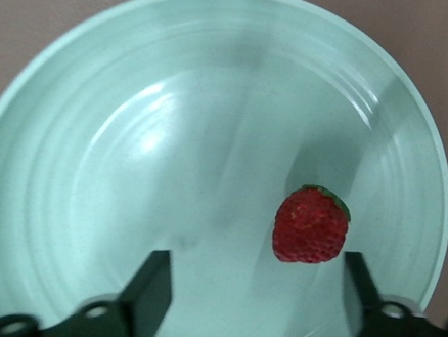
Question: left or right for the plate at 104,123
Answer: Left.

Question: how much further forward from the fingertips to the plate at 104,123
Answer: Approximately 7 mm.

